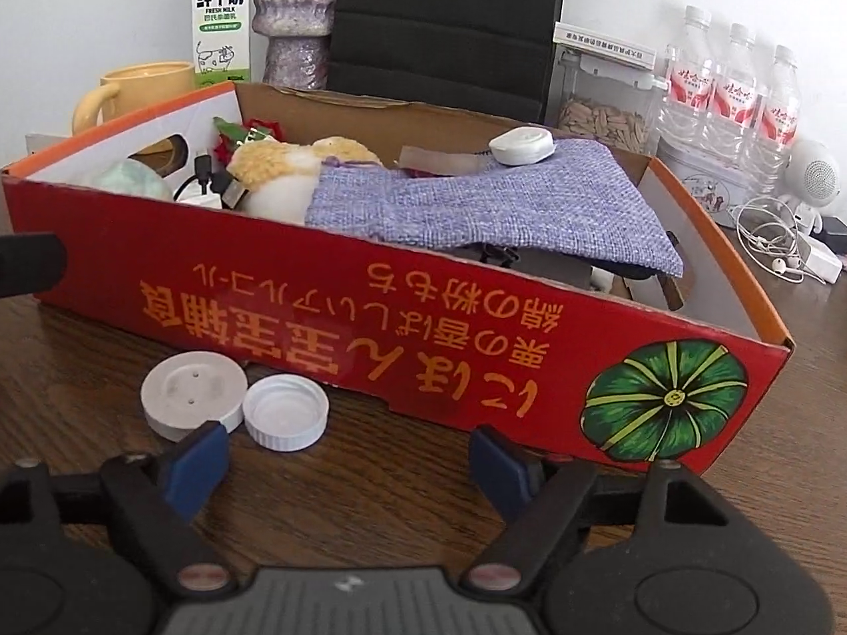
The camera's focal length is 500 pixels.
> Packing a shelf left to right in the order shown in the photo, does the white screw cap at (x=285, y=411) go in before or after the purple cloth pouch at (x=484, y=214)?
before
> Left or right: which direction should I push the white screw cap at (x=285, y=411) to close its gap with the photo's centre line?
right
> Dragging the flat white disc at (x=194, y=397) to the left in the image: away from the centre or toward the centre?
away from the centre
> Wedging a spacer between the purple cloth pouch at (x=484, y=214) and the flat white disc at (x=194, y=397), should it be placed just right or left of the flat white disc at (x=194, y=397) in the image?
right
> After mirroring the image top-to-bottom, which would appear higher, the flat white disc at (x=194, y=397) or the yellow plush toy at (x=284, y=161)?
the flat white disc
> Moving your eyes upward from the bottom of the picture, which do you hit first: the purple cloth pouch at (x=484, y=214) or the flat white disc at (x=194, y=397)?
the flat white disc
